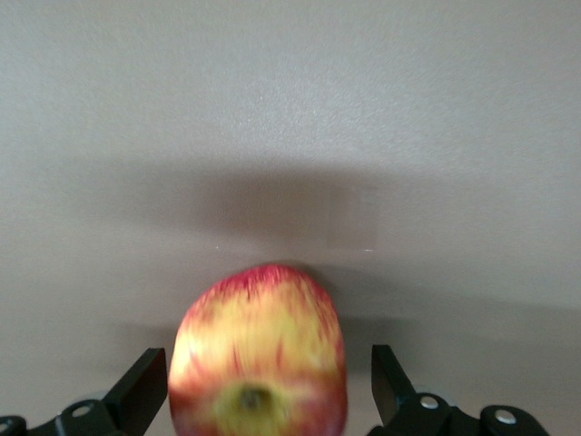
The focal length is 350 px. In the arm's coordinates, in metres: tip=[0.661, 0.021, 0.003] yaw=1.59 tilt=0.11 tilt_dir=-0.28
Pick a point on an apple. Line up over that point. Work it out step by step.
Apple: pixel (259, 336)
Where the gripper would land: (271, 354)
Offset right in the picture ~ 0.002 m
Offset up in the picture ~ 0.034 m
Picture right, in the arm's axes = (cos(yaw), sin(yaw)) = (cos(1.59), sin(1.59)) = (-0.019, 1.000)
Picture up, in the arm's axes = (-sin(yaw), cos(yaw)) = (-1.000, -0.019)
Move = offset right * picture right + offset up * picture up = 0.002 * (-0.019, 1.000) + 0.034 * (-1.000, -0.019) = (-0.034, 0.001) m
New position = tip + move = (0.661, 0.021) + (-0.034, 0.001) = (0.627, 0.022) m
Distance to move = sqrt((-0.034)**2 + 0.001**2) = 0.034 m
Lined up to begin with (within 0.02 m)? 0.034 >= 0.02, so no
